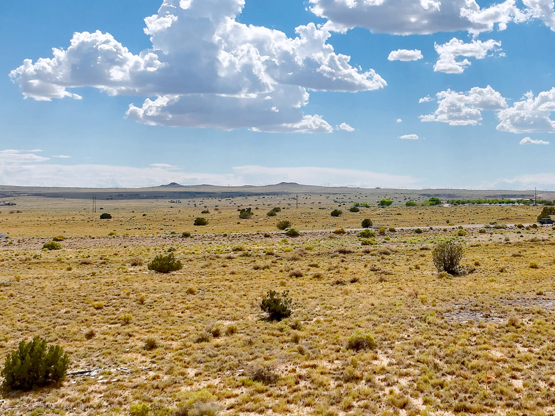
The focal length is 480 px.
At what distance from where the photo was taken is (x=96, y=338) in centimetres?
1742

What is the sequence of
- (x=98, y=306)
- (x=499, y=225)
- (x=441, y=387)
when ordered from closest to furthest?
1. (x=441, y=387)
2. (x=98, y=306)
3. (x=499, y=225)

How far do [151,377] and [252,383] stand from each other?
277 cm

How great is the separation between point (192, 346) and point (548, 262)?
23544mm

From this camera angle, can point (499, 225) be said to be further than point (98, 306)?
Yes

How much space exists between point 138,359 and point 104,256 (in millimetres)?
24798

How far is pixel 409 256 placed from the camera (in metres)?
34.0

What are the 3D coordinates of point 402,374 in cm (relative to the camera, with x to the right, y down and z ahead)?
(322, 429, 1190)

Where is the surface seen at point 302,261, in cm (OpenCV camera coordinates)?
(196, 377, 3374)

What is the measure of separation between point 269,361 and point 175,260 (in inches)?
806

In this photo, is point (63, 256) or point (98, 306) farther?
point (63, 256)

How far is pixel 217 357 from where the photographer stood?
47.8 feet

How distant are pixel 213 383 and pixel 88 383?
3.11 metres

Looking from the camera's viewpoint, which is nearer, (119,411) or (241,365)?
(119,411)

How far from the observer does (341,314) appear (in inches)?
735

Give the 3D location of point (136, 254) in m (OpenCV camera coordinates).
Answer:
(-10.11, 3.55, 39.31)

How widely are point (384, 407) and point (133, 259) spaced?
28.2 m

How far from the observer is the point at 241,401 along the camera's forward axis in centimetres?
1126

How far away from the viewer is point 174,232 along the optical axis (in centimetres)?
5826

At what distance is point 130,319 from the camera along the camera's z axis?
19560mm

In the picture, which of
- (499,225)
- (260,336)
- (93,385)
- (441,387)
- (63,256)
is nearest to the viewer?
(441,387)

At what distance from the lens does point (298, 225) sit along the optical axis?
65037 mm

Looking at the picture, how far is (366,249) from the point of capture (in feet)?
124
